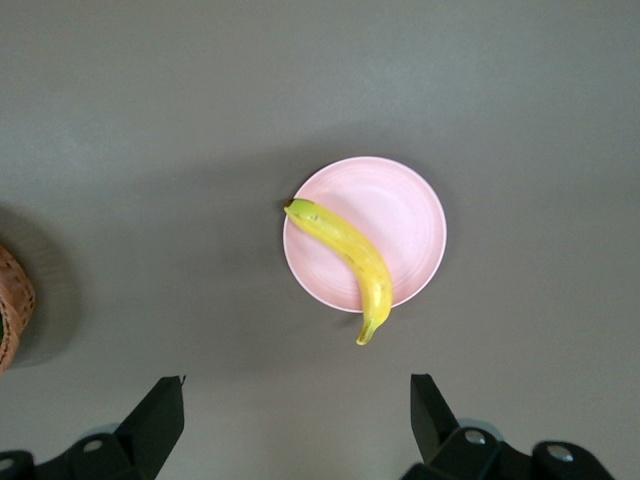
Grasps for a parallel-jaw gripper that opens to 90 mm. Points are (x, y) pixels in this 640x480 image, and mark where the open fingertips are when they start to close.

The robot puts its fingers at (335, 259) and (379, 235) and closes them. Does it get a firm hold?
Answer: Yes

